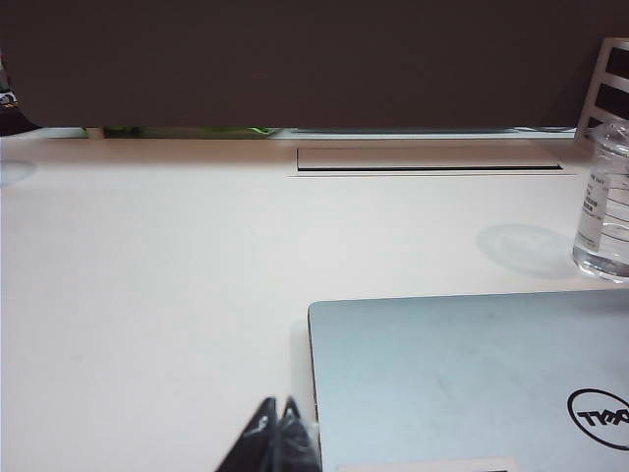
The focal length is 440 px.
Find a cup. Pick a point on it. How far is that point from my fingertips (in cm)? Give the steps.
Where the fingertips would meet: at (279, 416), depth ~ 9.5 cm
Cup: at (604, 202), depth ~ 36.9 cm
Forward = object depth - fingertip depth = 36.9 - 9.5 = 27.4 cm
Right of the fingertips ~ 24.1 cm
Down from the fingertips ~ -6.7 cm
Straight-line distance = sqrt(forward**2 + right**2 + down**2) = sqrt(27.4**2 + 24.1**2 + (-6.7)**2) = 37.1 cm
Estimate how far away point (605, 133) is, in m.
0.365
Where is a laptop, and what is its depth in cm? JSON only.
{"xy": [472, 378], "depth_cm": 27.0}
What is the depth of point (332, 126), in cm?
70.8
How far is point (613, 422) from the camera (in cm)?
24.5
